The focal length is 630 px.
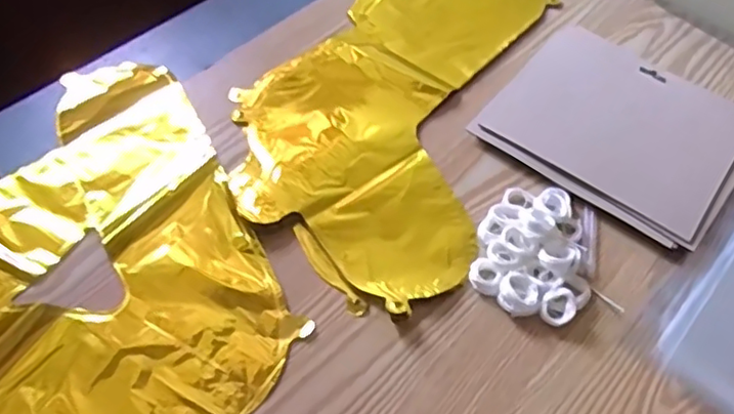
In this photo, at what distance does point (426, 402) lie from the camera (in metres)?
0.427

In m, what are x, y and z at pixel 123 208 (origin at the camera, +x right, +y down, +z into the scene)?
(-0.191, 0.001, 0.515)

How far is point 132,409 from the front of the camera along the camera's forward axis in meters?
0.434

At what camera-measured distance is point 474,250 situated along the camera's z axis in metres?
0.490

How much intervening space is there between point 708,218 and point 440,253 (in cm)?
22.1

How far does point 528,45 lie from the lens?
0.620 m

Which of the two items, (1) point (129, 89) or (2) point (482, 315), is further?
(1) point (129, 89)

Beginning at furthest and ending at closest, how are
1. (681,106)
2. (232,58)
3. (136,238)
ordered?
(232,58)
(681,106)
(136,238)

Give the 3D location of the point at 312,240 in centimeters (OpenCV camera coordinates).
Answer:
(-4.1, 2.6, 50.1)

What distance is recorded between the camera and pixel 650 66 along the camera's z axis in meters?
0.593

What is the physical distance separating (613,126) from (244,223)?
0.326 m

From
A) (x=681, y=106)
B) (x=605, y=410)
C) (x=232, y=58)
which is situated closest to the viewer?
(x=605, y=410)

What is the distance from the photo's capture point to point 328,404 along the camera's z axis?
427 millimetres

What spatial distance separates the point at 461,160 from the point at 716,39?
0.324m

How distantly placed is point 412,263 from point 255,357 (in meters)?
0.131

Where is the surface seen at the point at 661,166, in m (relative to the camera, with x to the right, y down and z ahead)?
(0.249, -0.034, 0.519)

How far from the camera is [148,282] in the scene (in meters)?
0.481

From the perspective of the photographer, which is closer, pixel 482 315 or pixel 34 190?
pixel 482 315

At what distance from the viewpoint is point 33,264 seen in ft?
1.623

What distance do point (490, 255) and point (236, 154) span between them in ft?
0.758

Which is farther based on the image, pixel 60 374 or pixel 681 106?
pixel 681 106

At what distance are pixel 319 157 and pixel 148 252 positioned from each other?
0.152 metres

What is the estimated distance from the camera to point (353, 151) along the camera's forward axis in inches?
21.33
